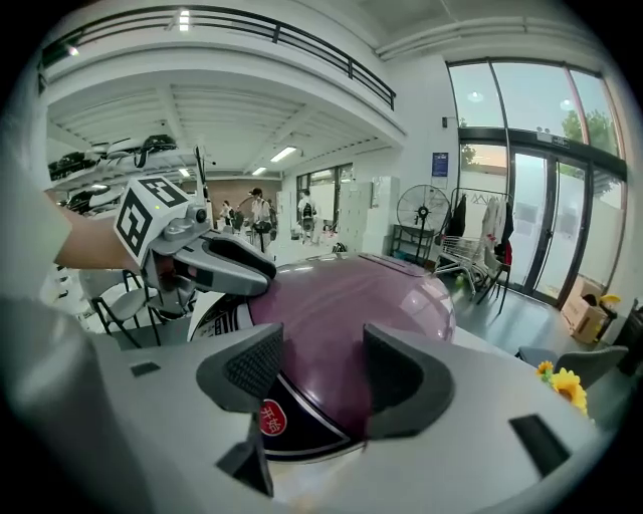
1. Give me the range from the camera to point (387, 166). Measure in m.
About 2.935 m
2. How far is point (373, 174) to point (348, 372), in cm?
About 389.1 cm
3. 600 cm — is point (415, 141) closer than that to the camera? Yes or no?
Yes
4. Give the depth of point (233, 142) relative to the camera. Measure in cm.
About 281.8 cm
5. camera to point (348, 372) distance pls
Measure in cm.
About 7.2 cm
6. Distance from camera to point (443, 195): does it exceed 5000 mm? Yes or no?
No
